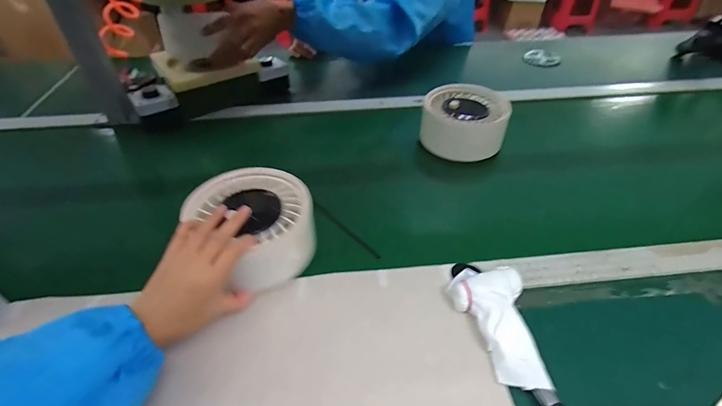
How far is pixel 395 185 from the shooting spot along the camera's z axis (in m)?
0.705

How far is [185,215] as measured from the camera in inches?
16.73

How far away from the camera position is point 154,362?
0.329 m

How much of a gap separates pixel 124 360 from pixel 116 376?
0.012m

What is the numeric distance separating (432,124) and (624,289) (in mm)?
352

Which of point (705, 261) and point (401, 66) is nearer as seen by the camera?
point (705, 261)

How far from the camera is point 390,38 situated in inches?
32.39

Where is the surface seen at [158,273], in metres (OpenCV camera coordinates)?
(-0.192, 0.067, 0.356)

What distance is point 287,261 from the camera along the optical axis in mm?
416

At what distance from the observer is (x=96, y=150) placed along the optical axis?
0.850m

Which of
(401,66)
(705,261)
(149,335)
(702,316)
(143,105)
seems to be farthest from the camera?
(401,66)

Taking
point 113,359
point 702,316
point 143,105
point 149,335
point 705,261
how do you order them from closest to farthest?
1. point 113,359
2. point 149,335
3. point 702,316
4. point 705,261
5. point 143,105

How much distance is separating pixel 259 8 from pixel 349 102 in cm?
24.4

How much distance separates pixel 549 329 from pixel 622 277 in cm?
13.0

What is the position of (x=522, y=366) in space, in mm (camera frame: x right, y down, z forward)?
(149, 151, 347)

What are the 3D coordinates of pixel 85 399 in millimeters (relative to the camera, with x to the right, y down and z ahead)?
(-208, 149, 284)

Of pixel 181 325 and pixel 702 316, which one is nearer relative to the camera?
pixel 181 325

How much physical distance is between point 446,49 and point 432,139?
0.522 metres

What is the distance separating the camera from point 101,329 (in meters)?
0.306

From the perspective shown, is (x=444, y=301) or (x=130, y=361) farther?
(x=444, y=301)

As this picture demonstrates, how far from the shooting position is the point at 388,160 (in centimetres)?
98.7

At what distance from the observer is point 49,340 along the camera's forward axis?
29.8cm

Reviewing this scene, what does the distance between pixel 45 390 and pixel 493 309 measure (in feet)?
1.250
